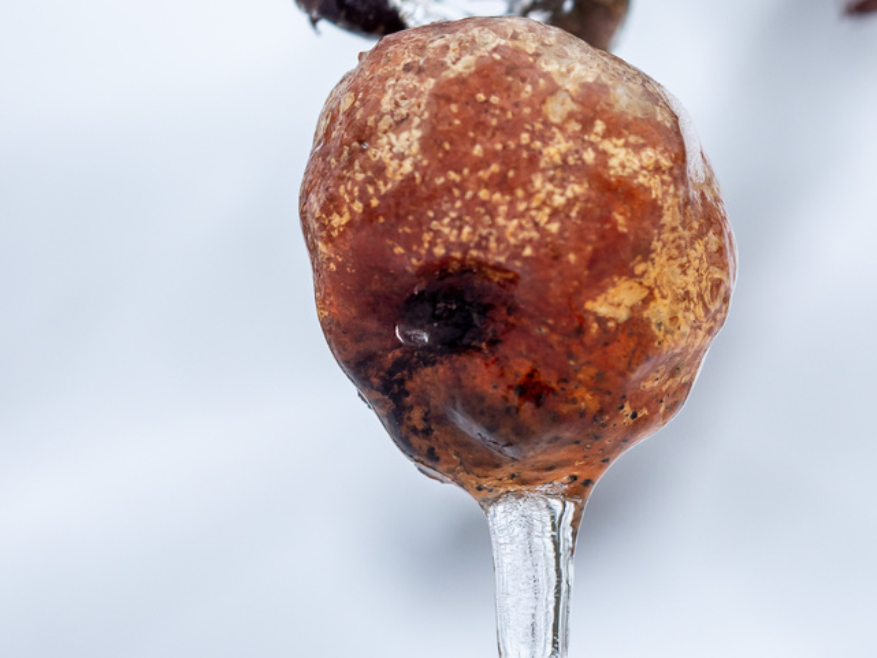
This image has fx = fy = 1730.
the icicle z-depth: 106 millimetres
distance from camera to the spot at (374, 308): 96 millimetres
the spot at (571, 66) depth estimate: 95 millimetres
the icicle at pixel (531, 632) distance from the red fruit at pixel (515, 252): 27 millimetres
the red fruit depth estimate: 92 millimetres
